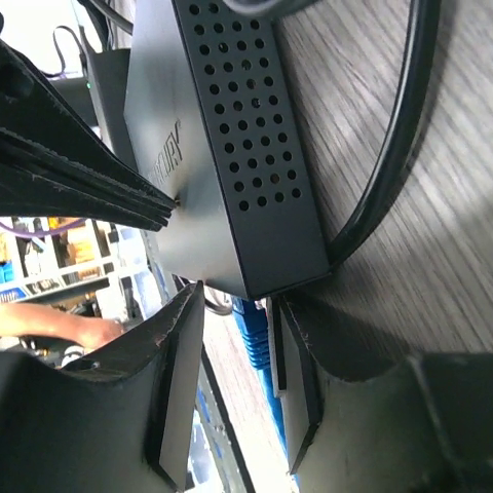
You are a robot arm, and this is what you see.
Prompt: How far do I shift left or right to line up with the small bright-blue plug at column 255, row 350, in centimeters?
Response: right by 0.7 centimetres

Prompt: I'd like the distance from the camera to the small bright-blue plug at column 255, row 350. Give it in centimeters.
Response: ~14.6 centimetres

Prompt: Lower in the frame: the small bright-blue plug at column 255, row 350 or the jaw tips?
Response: the small bright-blue plug at column 255, row 350

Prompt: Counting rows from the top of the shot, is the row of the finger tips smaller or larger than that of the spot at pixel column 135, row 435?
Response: smaller

